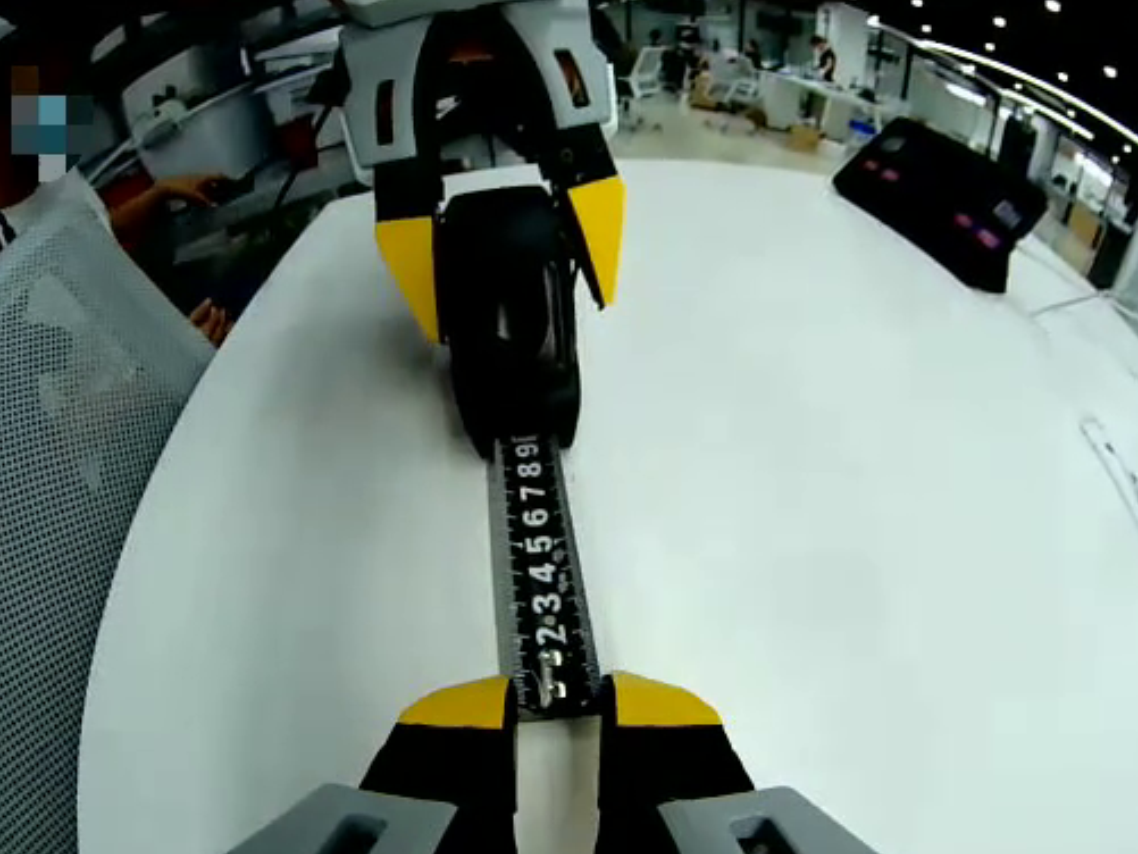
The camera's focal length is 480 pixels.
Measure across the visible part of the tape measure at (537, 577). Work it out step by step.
Actual span ≈ 2.6 cm
Edges: (495, 586), (580, 570)
Span in the image = √((580 − 495)² + (586 − 570)²) = 86 px
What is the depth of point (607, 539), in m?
0.161
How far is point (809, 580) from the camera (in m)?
0.141
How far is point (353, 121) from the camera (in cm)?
13.4
